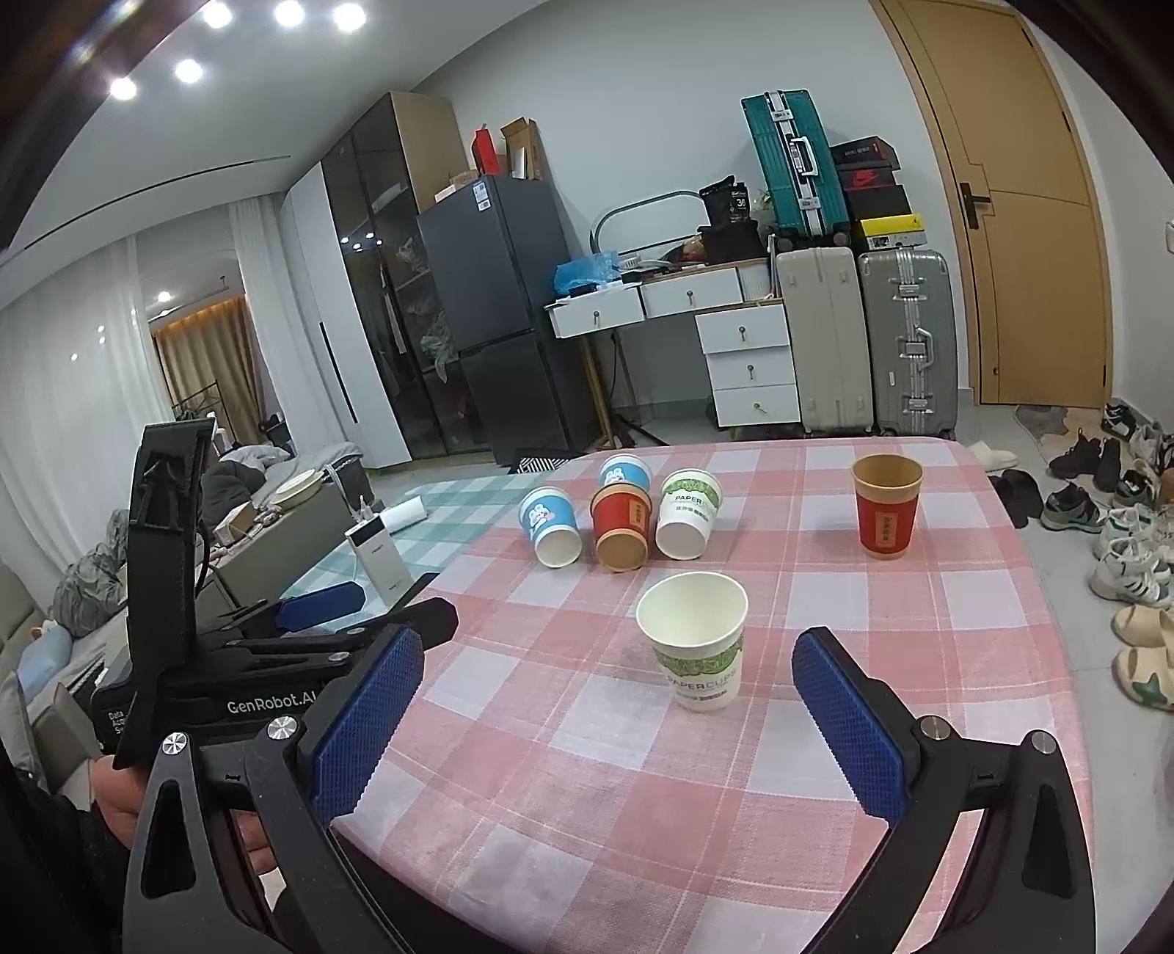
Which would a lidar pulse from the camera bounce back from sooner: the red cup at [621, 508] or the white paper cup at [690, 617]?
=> the white paper cup
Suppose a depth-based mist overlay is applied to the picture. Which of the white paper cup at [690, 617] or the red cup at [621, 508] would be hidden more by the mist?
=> the red cup
